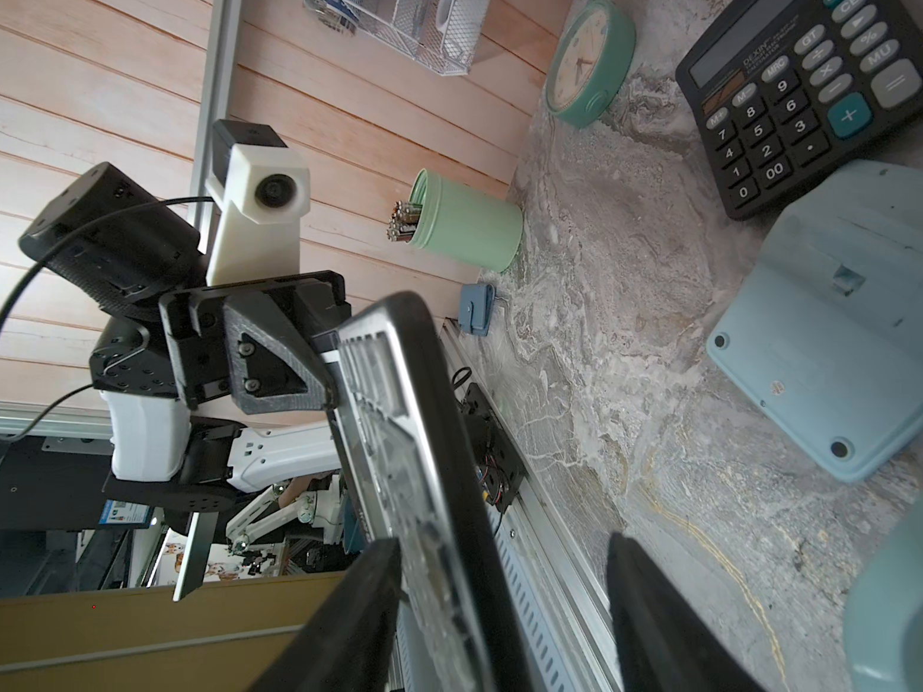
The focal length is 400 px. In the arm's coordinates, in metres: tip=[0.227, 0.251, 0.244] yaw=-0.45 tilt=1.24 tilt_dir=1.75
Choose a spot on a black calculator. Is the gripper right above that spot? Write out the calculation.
Black calculator: at (811, 67)
Going straight down, the gripper lands at: (901, 539)
Offset right in the image ≈ 0.042 m (as if seen from straight overhead; perspective puts the point's pixel left of the landing spot)
Offset up in the image ≈ 0.257 m
Image right, in the arm's axes = (cos(yaw), sin(yaw)) = (cos(-0.45), sin(-0.45)) = (0.900, -0.435)
Image up, in the arm's axes = (-sin(yaw), cos(yaw)) = (0.435, 0.900)
Move = offset right × image right + offset up × image up = 0.042 × (0.900, -0.435) + 0.257 × (0.435, 0.900) = (0.150, 0.213) m
Target = tip + move = (0.227, 0.251) + (0.150, 0.213) = (0.377, 0.464) m
Distance to move = √(0.150² + 0.213²) = 0.261 m
Lined up (within 0.02 m)? 0.261 ≥ 0.02, so no
